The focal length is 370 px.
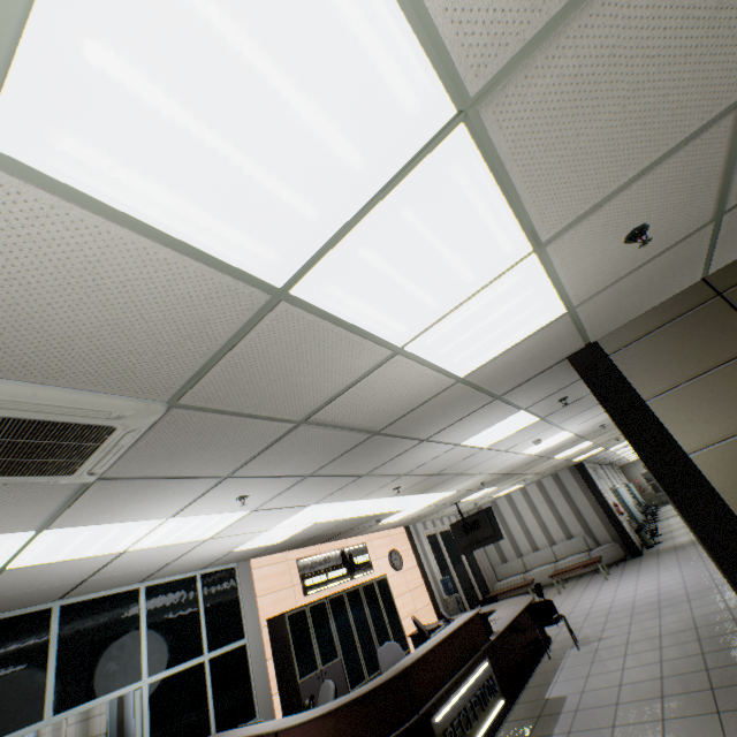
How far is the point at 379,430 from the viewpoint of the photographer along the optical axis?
3.63m

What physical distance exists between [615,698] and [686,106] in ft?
20.1

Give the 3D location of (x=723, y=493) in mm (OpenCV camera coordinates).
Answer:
(2702, 950, 2803)

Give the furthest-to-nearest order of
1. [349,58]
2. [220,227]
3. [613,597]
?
[613,597], [220,227], [349,58]

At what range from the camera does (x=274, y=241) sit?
1429 mm

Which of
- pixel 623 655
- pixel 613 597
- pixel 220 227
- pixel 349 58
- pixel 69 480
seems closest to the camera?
pixel 349 58

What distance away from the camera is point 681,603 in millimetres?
6621

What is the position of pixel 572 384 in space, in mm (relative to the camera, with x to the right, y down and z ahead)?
(2511, 191, 4527)

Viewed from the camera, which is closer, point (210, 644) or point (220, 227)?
point (220, 227)

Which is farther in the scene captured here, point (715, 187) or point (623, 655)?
point (623, 655)

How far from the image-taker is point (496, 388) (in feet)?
12.2

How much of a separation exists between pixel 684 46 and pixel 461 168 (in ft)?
2.85

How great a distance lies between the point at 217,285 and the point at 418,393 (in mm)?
2028

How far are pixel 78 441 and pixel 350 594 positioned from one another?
24.9 feet

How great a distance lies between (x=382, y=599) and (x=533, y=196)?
9308mm

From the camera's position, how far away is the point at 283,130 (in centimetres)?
112

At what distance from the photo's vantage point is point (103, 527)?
10.9ft

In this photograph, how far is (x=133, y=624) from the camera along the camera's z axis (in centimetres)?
543

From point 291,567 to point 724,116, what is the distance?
8893mm

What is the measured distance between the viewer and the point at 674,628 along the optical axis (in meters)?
5.76

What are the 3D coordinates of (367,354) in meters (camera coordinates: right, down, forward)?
(0.00, -0.09, 2.35)

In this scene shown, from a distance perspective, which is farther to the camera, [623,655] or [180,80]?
[623,655]

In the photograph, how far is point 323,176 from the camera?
4.19 ft
